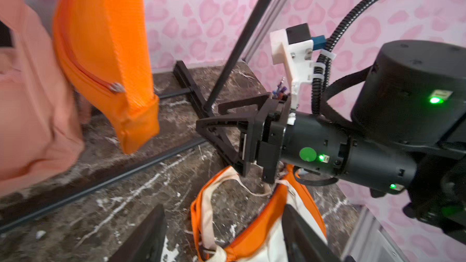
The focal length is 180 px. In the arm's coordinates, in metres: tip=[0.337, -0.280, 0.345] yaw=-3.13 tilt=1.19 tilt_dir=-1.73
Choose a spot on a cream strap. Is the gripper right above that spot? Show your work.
Cream strap: pixel (207, 209)
Spot straight below the gripper: (153, 252)
Offset right in the image ≈ 0.097 m
Offset up in the image ≈ 0.075 m
Image right, in the arm's axes = (cos(yaw), sin(yaw)) = (cos(-3.13), sin(-3.13)) = (-1.000, -0.012)
Image up, in the arm's axes = (-sin(yaw), cos(yaw)) = (0.012, -1.000)
Move = offset right × image right + offset up × image up = 0.097 × (-1.000, -0.012) + 0.075 × (0.012, -1.000) = (-0.096, -0.076) m
Goal = tip + move = (0.337, -0.280) + (-0.096, -0.076) = (0.241, -0.356) m
Distance to move = √((-0.096)² + (-0.076)²) = 0.122 m
Lined up (within 0.02 m)? 0.122 ≥ 0.02, so no
